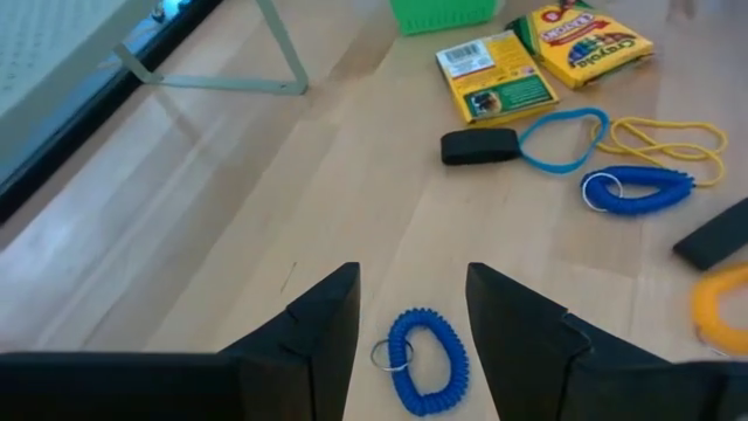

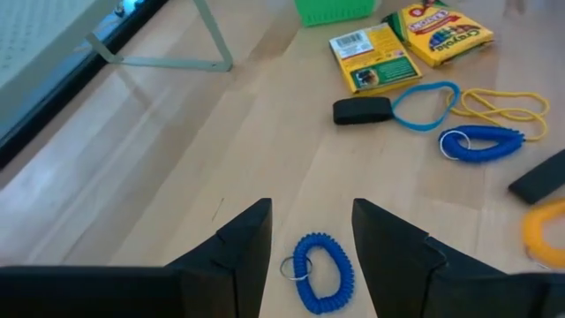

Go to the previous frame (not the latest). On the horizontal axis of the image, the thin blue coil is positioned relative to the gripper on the right.
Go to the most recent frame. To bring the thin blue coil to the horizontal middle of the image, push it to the left.
